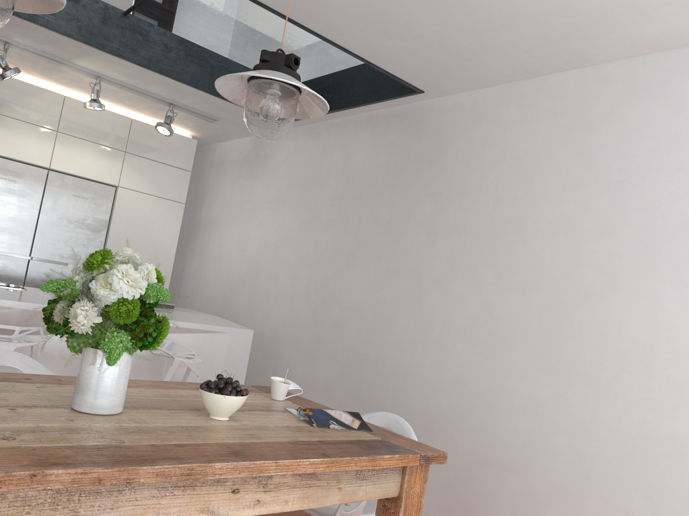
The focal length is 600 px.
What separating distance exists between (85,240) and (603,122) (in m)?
4.10

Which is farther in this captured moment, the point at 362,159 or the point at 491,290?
the point at 362,159

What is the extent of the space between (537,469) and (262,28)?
120 inches

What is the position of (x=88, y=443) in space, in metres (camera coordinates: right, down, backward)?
(-0.56, 0.40, -1.30)

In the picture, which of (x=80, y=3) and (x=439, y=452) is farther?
(x=80, y=3)

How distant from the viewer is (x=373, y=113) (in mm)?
4175

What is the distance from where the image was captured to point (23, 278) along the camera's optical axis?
475 cm

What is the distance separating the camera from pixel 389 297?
3.72m

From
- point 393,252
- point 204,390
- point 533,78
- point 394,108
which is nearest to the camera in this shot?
point 204,390

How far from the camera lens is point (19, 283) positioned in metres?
4.73

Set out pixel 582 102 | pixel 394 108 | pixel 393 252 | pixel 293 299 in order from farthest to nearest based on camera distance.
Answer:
pixel 293 299 → pixel 394 108 → pixel 393 252 → pixel 582 102

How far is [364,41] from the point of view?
3.12 meters

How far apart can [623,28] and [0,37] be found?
148 inches

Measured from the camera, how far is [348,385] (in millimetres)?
3851

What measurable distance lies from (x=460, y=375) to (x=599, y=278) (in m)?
0.90

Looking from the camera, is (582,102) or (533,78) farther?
(533,78)

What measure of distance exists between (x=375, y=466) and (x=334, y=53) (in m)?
3.13

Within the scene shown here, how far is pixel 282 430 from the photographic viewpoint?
174cm

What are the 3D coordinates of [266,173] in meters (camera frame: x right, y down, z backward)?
(-0.66, -0.73, -5.09)

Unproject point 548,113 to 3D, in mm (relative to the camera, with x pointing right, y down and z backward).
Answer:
(1061, -750, -3100)

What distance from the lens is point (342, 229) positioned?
419 centimetres

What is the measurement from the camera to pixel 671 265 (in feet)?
8.24

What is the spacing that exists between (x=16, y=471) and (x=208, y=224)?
188 inches
